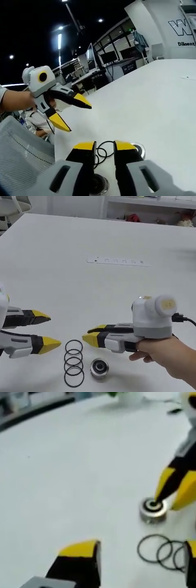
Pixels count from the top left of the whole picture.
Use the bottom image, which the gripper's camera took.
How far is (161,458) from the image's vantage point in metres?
0.356

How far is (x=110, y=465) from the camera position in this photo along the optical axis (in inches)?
14.55

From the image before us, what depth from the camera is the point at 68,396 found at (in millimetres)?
2284

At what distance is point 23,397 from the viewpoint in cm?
191.8

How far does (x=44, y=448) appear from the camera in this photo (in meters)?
0.521

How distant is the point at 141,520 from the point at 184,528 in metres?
0.063

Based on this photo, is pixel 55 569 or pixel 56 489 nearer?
pixel 55 569

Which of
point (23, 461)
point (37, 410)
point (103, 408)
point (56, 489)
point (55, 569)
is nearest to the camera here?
point (55, 569)

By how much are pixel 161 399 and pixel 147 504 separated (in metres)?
0.967

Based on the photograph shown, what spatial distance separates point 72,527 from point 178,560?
6.17 inches

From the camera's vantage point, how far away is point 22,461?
1.547ft

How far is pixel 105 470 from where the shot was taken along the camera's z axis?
1.167 feet

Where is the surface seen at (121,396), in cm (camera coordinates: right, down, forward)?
(11.0, -50.4, 79.5)

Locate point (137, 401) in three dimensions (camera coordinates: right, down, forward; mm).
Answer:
(201, -482, 802)

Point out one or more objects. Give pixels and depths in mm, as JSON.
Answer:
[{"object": "metal wheel", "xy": [154, 510], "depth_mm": 222}]

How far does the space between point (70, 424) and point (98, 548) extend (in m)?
0.678

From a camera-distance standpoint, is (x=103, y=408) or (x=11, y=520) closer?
(x=11, y=520)

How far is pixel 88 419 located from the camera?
719 millimetres
